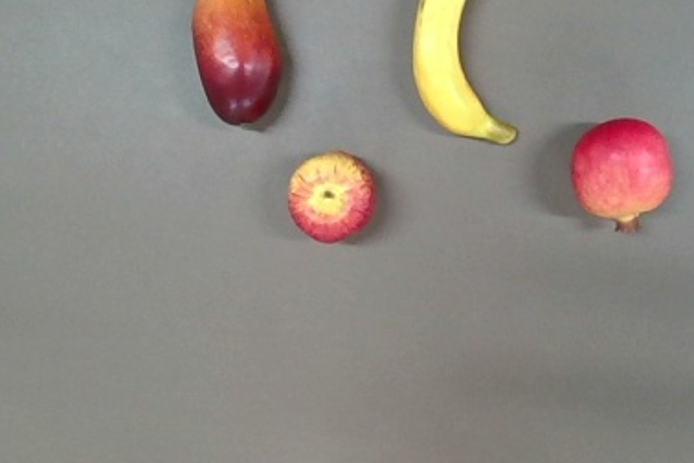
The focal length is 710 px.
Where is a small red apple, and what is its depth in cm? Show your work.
Pixel: (331, 197)
Opposite edges: (300, 228), (365, 163)
Size in pixels = √((365 − 300)² + (228 − 163)²) = 92 px
Actual size ≈ 7.2 cm
Depth = focal length × actual size ÷ size in pixels = 710 × 7.2 ÷ 92 = 55.6 cm
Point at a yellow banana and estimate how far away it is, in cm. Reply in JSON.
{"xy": [450, 15], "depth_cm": 54.5}
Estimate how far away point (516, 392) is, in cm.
64.5
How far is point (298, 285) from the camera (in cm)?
64.0
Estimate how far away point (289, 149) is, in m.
0.614
